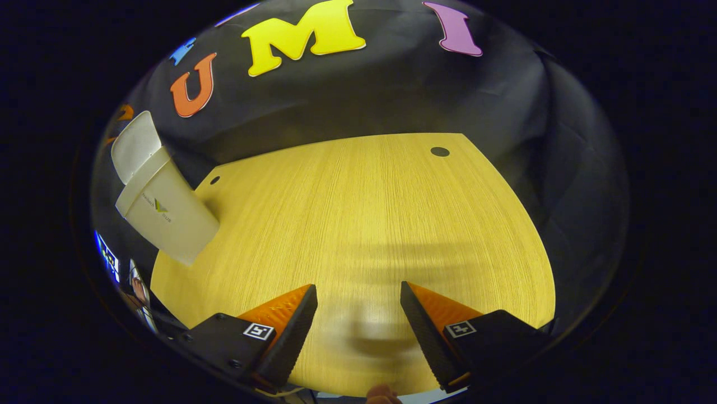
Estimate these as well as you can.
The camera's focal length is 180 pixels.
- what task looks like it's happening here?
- It's not clear, since the open gripper is just over a mostly empty table and isn't holding anything.
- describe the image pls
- A fisheye view past two open black and orange gripper jaws shows a light wood table with a whitish lidded bin at the left and colorful letters on a black backdrop.
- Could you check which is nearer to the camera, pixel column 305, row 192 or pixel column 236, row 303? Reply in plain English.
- Comparing how far pixel column 305, row 192 and pixel column 236, row 303 are from the camera, the nearer is pixel column 236, row 303.
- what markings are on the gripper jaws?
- Each jaw has a small black and white square fiducial-style tag on it.
